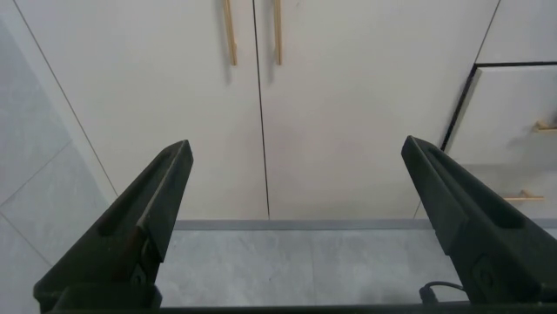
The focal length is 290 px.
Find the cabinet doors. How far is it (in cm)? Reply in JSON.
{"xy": [349, 104], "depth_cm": 57.1}
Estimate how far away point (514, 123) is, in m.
0.591
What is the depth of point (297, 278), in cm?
77.3
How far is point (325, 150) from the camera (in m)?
0.643
